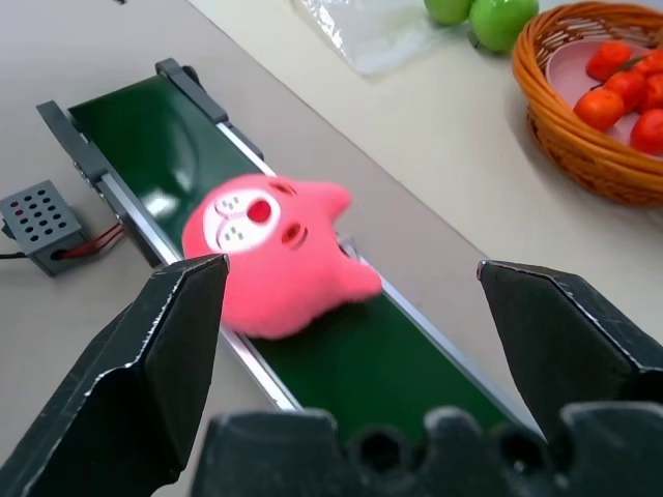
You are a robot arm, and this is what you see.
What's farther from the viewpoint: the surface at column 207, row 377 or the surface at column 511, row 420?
the surface at column 511, row 420
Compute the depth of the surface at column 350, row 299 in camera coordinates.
21.4 cm
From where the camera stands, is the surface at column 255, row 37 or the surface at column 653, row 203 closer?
the surface at column 653, row 203
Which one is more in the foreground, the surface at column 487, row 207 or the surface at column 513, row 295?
the surface at column 513, row 295
